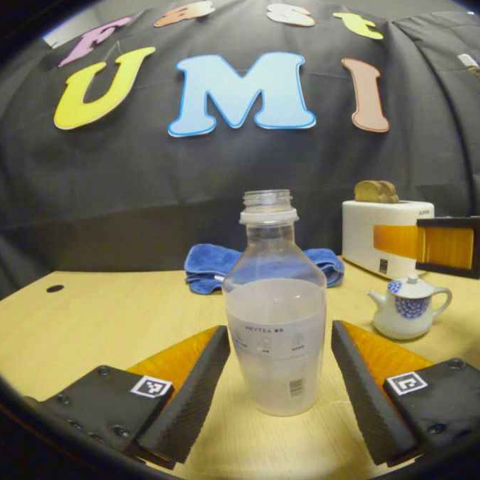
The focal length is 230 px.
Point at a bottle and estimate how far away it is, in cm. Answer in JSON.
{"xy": [275, 282], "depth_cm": 11.8}
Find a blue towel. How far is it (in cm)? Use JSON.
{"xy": [212, 259], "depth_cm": 48.5}
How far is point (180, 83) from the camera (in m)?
0.441
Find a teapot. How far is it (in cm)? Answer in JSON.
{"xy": [403, 316], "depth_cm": 21.1}
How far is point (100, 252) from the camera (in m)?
0.502
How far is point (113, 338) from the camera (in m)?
0.238
